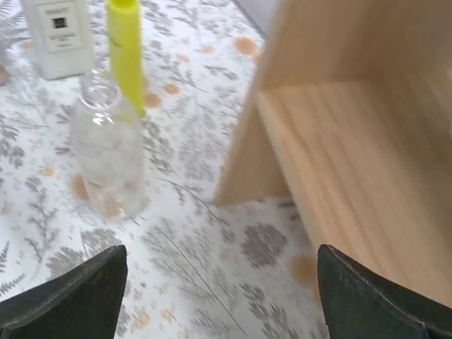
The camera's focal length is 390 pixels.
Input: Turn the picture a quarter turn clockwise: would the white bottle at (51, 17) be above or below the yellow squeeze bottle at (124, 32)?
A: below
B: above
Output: B: above
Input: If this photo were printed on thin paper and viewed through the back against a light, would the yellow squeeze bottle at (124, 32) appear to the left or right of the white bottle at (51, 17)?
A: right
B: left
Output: B: left
